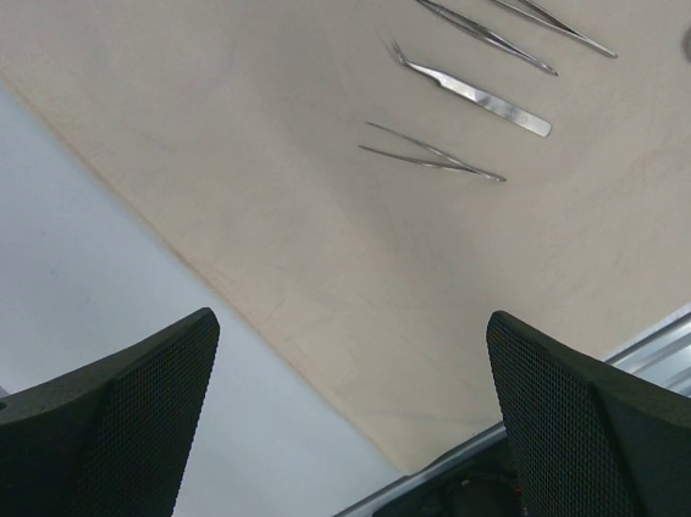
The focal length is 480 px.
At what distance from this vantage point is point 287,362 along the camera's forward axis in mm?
383

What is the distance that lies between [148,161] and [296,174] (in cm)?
10.1

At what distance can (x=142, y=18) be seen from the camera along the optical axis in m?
0.294

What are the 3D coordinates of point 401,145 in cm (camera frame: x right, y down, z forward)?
(3.7, -7.6, 31.8)

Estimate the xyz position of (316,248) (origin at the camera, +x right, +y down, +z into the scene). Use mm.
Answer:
(-21, -8, 346)

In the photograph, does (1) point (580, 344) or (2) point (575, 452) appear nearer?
(2) point (575, 452)

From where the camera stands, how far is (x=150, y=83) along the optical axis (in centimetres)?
30.8

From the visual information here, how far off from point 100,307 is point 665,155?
425 millimetres

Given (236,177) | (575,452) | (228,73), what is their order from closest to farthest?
1. (575,452)
2. (228,73)
3. (236,177)

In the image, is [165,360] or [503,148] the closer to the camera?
[165,360]

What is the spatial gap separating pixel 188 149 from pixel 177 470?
0.249 meters

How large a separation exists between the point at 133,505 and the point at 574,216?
0.324 metres

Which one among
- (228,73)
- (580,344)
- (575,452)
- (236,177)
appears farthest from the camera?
(580,344)

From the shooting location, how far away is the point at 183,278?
35.9cm

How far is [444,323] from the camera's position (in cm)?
36.7

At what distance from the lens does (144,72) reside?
30.5cm

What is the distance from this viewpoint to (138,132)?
31.9cm

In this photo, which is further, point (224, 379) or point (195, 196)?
point (224, 379)

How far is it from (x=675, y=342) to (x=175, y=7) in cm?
43.3

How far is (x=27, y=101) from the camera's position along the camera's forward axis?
31.4 centimetres

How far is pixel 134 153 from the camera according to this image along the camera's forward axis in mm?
324

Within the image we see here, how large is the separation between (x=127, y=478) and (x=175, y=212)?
0.885ft

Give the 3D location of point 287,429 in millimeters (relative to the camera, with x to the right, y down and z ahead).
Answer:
(-49, 146, 408)
